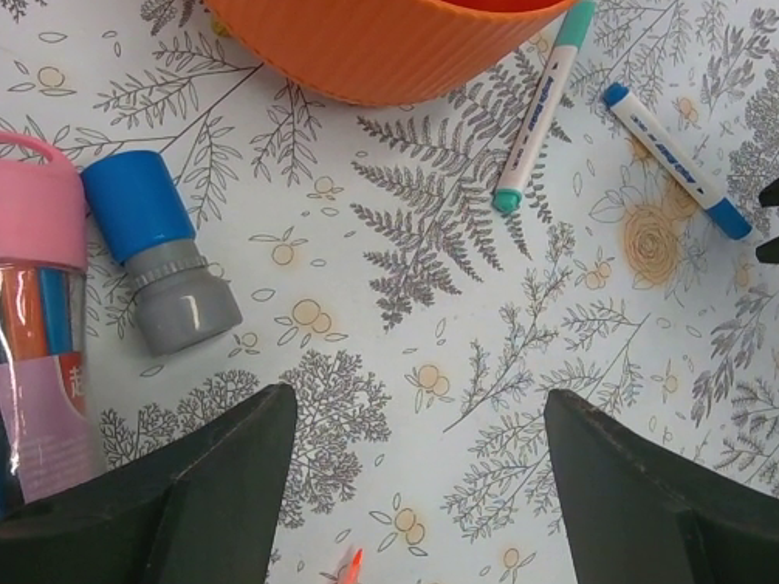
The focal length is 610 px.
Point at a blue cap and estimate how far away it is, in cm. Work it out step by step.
Pixel: (132, 194)
Edges: (114, 155), (153, 245)
Apparent size = √((153 - 114)² + (245 - 155)²) = 98 px
Real size ≈ 3.0 cm
Distance from the camera = focal length · real size / apparent size = 610 · 3.0 / 98 = 18.7 cm
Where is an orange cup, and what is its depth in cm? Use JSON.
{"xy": [363, 39], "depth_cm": 18.3}
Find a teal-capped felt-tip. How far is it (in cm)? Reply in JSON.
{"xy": [576, 27], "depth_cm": 30.2}
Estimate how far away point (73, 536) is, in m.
0.059
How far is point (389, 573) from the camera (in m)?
0.250
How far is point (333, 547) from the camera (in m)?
0.240
